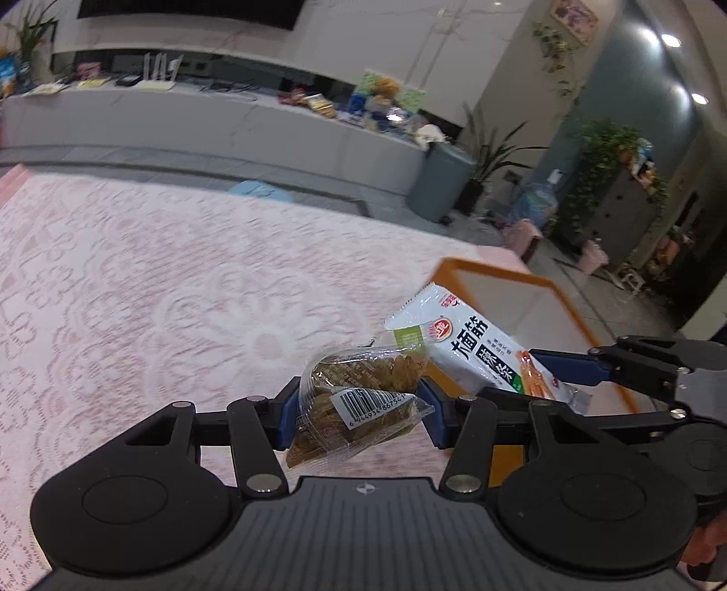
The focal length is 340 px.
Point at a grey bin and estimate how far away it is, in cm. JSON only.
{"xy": [448, 167], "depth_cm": 158.7}
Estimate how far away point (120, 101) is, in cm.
106.5
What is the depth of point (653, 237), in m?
3.069
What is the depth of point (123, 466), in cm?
5.4
